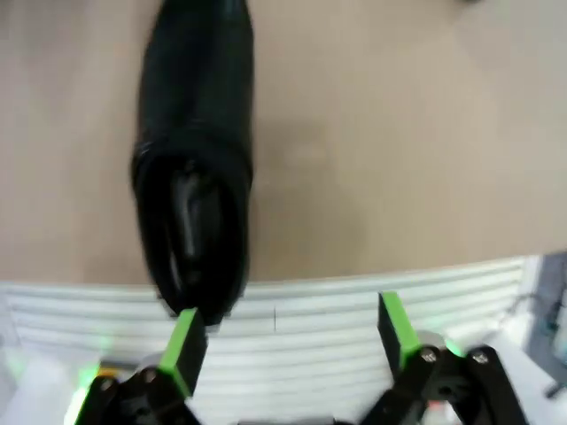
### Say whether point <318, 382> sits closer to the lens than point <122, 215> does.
no

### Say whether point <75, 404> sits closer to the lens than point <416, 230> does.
no

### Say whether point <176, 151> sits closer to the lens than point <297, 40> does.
yes

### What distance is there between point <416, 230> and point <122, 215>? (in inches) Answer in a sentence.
That's roughly 10.9 inches.

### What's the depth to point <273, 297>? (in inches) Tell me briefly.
Depth: 17.5 inches.

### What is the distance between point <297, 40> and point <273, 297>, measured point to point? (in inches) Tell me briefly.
approx 13.0 inches

